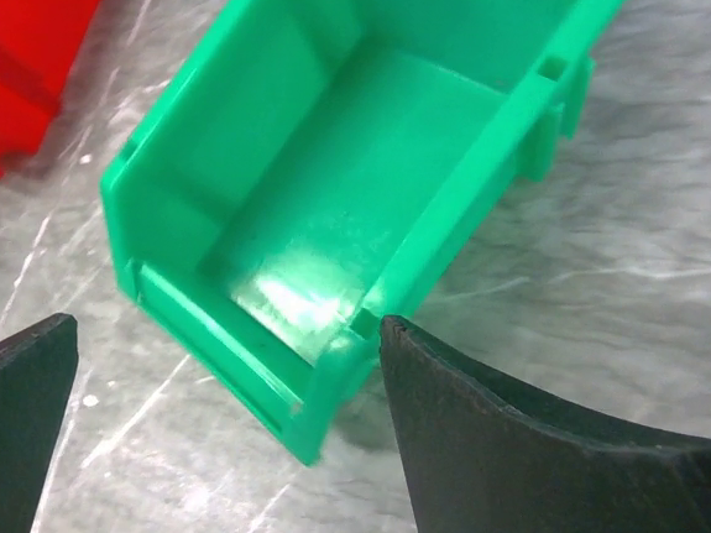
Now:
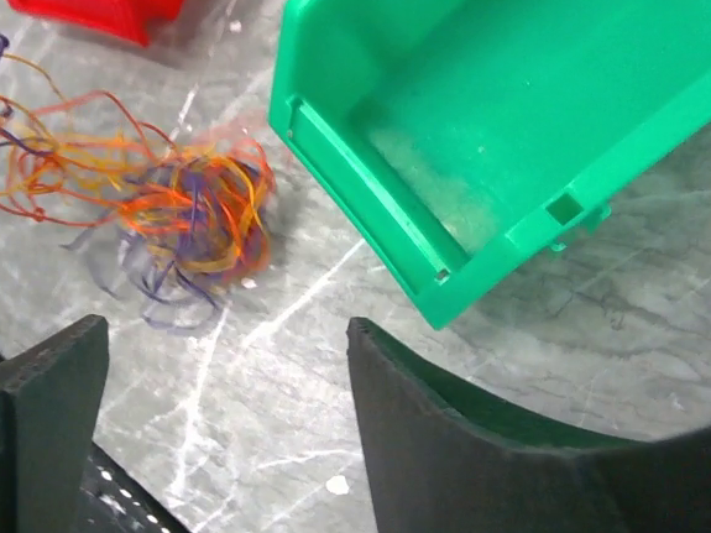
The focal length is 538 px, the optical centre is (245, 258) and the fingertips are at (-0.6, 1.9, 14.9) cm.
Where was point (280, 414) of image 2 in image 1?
out of view
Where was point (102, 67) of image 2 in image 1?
out of view
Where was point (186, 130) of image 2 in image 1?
[39, 254]
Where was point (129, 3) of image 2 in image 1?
out of view
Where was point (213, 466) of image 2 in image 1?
out of view
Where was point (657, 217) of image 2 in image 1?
[433, 317]
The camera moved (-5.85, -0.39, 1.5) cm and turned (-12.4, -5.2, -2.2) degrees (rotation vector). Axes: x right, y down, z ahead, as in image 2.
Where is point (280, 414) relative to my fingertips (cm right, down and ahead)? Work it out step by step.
Match in image 1: out of view, so can't triangulate
Estimated depth ≈ 26.7 cm
Right of the camera = (x − centre x) × depth / focal length = (280 − 245) × 26.7 / 538 = 1.7 cm
Down from the camera = (y − centre y) × depth / focal length = (414 − 258) × 26.7 / 538 = 7.7 cm
From the fingertips = (right, down, depth) − fingertips = (1.7, 7.7, 26.7) − (-0.6, 1.9, 14.9) = (2.3, 5.8, 11.8) cm
Between the fingers? no
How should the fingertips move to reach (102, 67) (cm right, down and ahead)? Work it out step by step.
Match in image 1: out of view, so can't triangulate
Estimated depth ≈ 34.4 cm
Right of the camera ≈ -9.3 cm
Down from the camera ≈ -12.3 cm
From the fingertips = (right, down, depth) − fingertips = (-9.3, -12.3, 34.4) − (-0.6, 1.9, 14.9) = (-8.7, -14.2, 19.5) cm
Between the fingers? no
